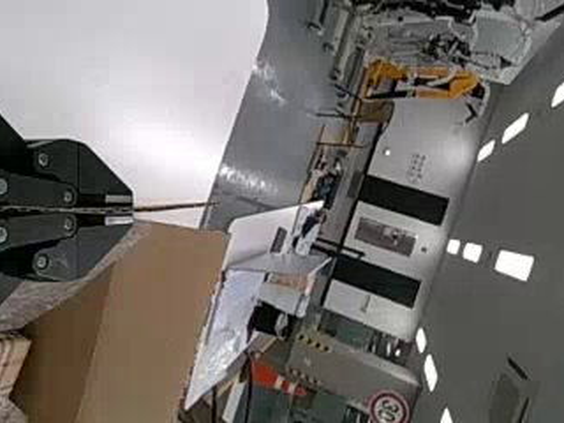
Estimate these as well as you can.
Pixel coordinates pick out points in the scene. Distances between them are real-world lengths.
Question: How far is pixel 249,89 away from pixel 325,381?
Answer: My estimate is 675 cm.

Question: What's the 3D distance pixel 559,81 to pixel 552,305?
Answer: About 357 cm apart.

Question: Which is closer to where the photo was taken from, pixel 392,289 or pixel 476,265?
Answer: Pixel 476,265 is nearer.

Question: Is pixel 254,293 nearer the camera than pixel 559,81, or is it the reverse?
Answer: That's pixel 254,293.

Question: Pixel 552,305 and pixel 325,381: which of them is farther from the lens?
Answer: The more distant is pixel 325,381.

